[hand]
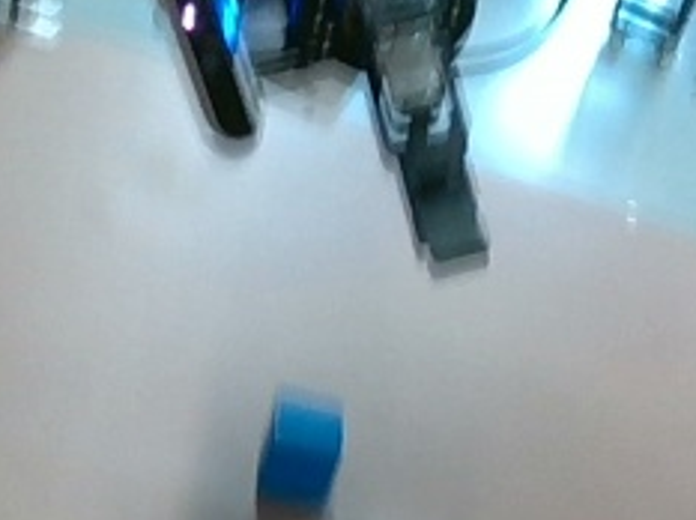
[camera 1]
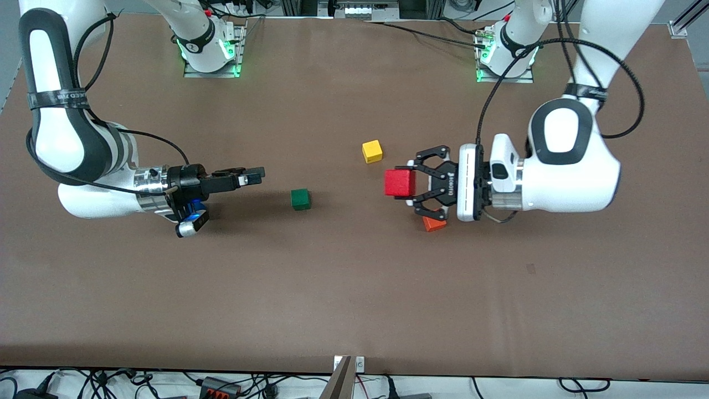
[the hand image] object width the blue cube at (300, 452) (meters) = 0.054
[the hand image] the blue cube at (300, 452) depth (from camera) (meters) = 0.807
